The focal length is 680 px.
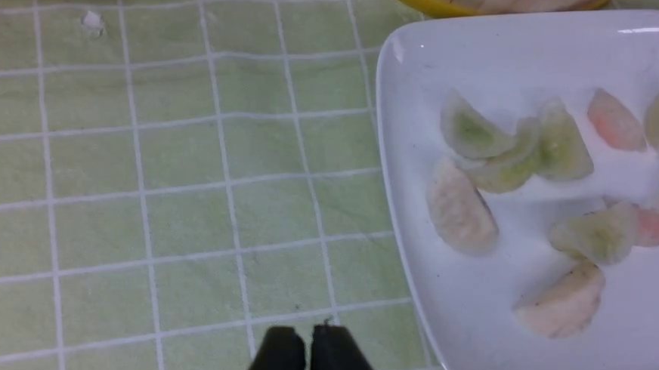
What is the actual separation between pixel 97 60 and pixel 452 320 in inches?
10.10

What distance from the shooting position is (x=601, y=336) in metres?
0.407

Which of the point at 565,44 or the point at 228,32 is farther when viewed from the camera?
the point at 565,44

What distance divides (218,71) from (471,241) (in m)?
0.181

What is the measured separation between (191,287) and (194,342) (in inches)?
1.17

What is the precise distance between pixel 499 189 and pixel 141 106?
0.720ft

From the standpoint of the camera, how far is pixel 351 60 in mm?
439

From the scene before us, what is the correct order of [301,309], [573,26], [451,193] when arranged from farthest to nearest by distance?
[573,26] > [451,193] > [301,309]

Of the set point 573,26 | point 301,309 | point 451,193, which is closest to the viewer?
point 301,309

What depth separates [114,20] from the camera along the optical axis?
16.26 inches

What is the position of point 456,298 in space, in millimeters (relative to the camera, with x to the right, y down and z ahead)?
(72, 65, 394)

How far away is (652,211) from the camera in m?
0.432

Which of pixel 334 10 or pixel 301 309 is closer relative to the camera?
pixel 301 309

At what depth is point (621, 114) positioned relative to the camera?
45.4 cm

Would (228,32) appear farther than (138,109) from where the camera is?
Yes

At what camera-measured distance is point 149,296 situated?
0.359 meters

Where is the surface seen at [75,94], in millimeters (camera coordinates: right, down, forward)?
(-147, -53, 391)

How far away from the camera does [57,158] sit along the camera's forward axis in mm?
375

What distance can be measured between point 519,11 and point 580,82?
2.48 inches

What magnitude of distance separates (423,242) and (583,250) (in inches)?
3.59

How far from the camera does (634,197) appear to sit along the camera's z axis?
1.448ft

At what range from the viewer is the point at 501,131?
1.376ft

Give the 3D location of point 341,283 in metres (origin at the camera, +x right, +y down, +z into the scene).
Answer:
(0.007, 0.056, 0.384)
